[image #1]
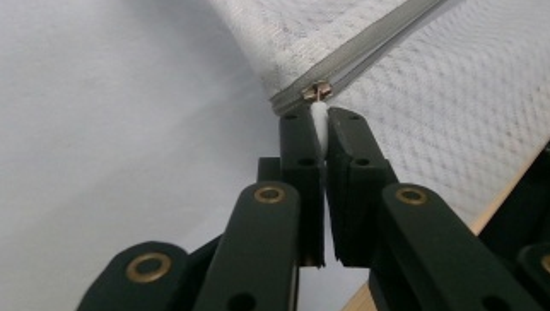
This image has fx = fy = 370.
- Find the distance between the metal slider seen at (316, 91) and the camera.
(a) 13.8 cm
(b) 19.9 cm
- a
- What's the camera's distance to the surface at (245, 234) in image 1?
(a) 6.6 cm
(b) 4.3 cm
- a
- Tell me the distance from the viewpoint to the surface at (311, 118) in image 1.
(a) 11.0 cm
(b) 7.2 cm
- a
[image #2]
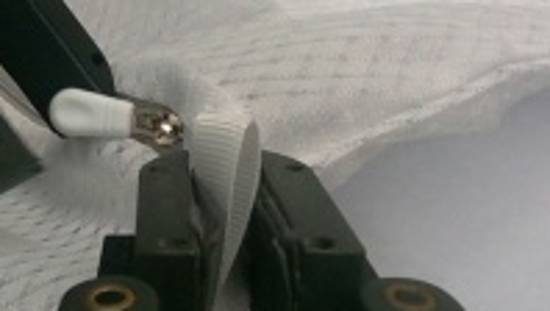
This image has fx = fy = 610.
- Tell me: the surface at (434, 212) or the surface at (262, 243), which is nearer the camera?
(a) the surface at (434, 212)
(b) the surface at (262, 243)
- b
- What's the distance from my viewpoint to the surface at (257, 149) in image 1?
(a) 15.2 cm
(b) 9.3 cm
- a
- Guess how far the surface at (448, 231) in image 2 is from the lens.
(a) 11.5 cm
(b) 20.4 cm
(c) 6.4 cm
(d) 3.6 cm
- b
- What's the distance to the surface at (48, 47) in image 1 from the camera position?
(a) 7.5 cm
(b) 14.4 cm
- b
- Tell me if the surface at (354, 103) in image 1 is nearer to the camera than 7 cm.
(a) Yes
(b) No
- b
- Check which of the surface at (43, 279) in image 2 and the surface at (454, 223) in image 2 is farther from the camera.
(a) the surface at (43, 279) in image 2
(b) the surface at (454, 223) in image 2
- b
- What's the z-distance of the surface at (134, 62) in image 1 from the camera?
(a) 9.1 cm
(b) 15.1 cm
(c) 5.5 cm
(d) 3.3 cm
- b
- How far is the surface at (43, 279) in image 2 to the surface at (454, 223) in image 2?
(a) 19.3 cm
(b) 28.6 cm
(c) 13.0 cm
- c
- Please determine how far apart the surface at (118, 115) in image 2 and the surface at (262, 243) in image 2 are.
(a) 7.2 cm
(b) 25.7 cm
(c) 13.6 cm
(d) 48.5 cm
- a
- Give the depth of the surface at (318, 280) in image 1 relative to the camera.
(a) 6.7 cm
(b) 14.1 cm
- b
